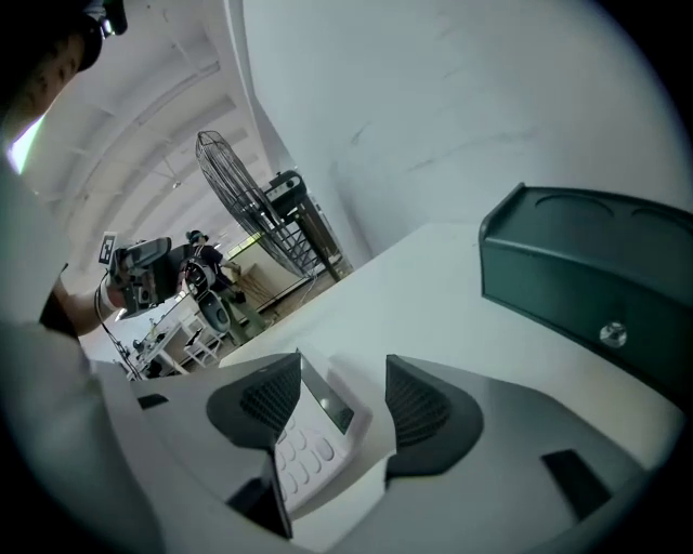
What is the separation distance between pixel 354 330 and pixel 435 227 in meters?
0.288

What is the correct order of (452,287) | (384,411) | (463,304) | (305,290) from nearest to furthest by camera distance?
(384,411), (463,304), (452,287), (305,290)

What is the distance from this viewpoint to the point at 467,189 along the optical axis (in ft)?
0.751

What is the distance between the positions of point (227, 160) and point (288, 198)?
324mm

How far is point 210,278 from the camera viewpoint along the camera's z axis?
4.539ft

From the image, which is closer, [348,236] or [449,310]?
[449,310]

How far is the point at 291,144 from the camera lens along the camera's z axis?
98.3 cm

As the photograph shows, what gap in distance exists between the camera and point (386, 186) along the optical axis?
43.8 cm

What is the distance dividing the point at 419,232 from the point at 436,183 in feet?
0.368

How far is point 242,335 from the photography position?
5.737 feet

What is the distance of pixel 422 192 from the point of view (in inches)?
12.96

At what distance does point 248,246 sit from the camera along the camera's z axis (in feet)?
8.043

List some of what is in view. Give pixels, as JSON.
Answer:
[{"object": "calculator", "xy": [312, 435]}]

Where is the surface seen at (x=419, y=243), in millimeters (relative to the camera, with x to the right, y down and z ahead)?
(152, -60, 306)

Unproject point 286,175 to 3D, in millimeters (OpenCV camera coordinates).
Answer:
(-240, -412, 605)

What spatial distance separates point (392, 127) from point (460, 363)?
1.401 ft

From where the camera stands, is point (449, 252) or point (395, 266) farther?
point (395, 266)

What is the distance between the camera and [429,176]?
11.29 inches
